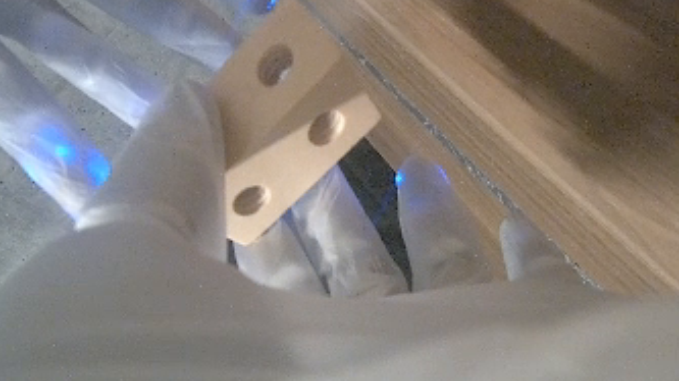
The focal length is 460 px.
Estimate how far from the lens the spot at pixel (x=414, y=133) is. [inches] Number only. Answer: 16.6
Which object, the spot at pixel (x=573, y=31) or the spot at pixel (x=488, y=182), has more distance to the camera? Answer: spot at pixel (x=488, y=182)
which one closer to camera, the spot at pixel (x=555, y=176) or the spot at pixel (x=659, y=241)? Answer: spot at pixel (x=659, y=241)
